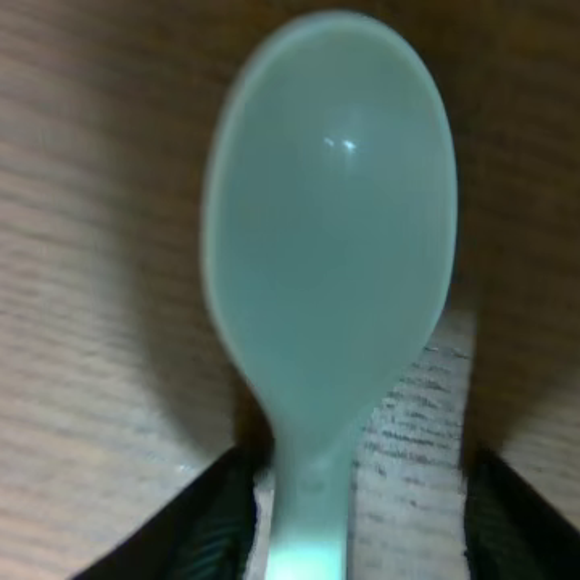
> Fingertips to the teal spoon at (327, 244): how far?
~48 mm
